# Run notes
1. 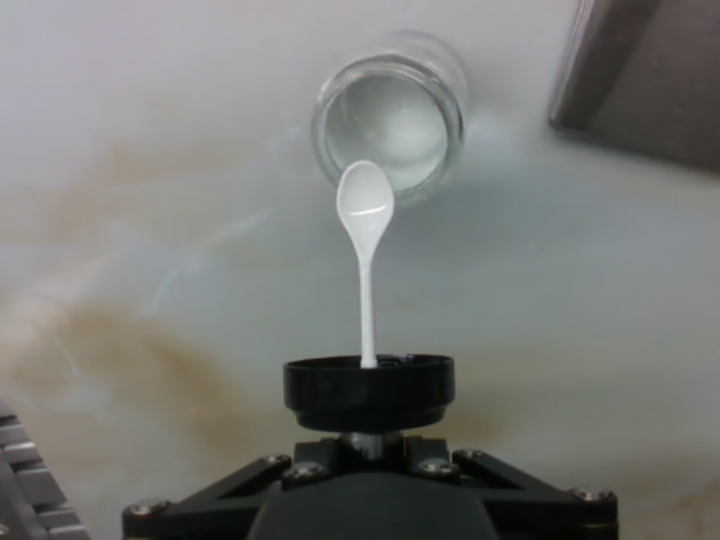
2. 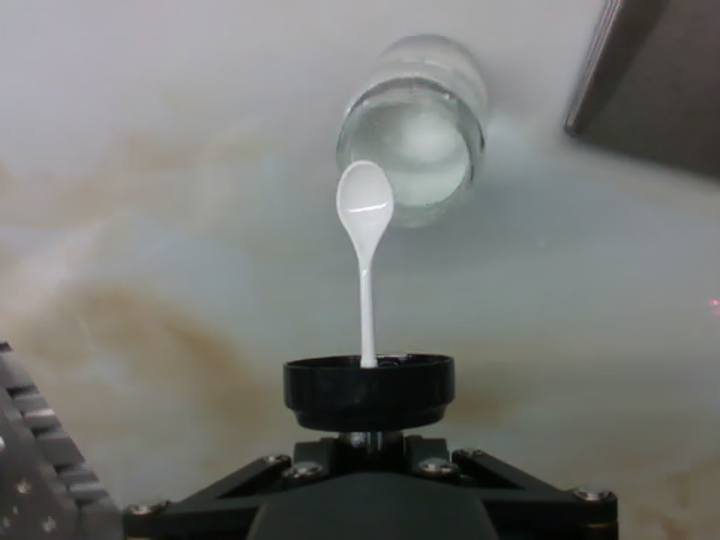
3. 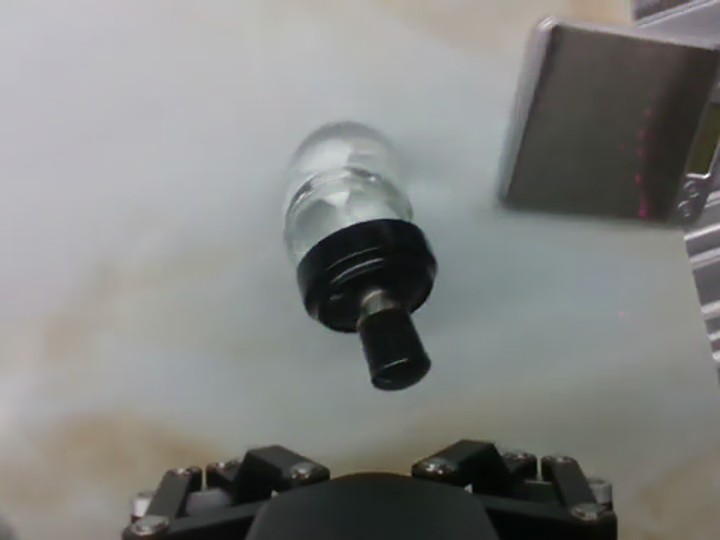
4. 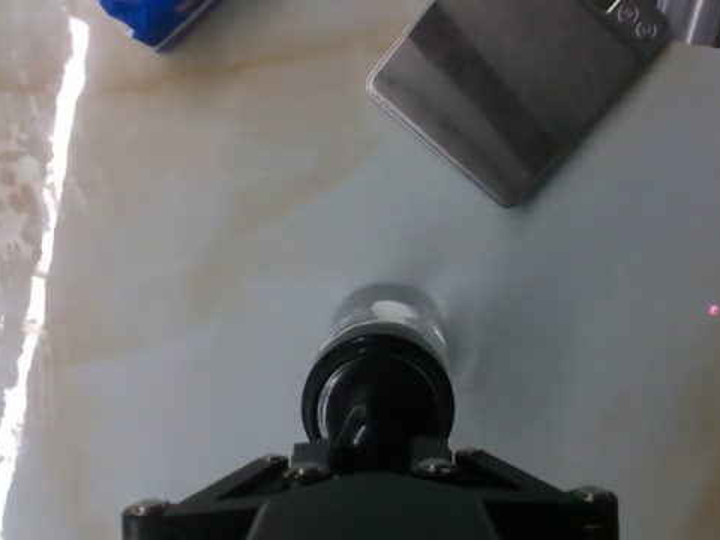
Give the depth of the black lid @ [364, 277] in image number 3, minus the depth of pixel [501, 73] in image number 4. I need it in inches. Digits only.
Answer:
-2.2
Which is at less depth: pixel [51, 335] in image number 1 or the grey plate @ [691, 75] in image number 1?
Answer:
grey plate @ [691, 75] in image number 1
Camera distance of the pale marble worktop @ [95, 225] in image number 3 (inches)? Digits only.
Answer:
16.3
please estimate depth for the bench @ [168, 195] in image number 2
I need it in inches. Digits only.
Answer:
16.5
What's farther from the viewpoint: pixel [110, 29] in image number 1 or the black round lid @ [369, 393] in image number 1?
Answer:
pixel [110, 29] in image number 1
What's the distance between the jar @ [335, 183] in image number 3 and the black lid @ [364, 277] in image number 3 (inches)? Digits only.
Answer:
2.0
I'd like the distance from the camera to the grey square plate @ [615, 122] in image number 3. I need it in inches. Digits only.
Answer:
15.0
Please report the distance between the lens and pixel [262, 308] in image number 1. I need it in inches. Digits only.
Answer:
16.9
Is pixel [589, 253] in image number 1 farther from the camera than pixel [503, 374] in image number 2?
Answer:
no
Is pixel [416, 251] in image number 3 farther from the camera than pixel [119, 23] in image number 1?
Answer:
no
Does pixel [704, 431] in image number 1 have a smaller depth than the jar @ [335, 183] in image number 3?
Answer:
no
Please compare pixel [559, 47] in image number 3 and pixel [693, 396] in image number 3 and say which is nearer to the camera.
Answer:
pixel [559, 47] in image number 3
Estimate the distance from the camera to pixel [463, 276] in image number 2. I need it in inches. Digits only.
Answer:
16.2
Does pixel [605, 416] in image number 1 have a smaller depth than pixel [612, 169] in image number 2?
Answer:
no
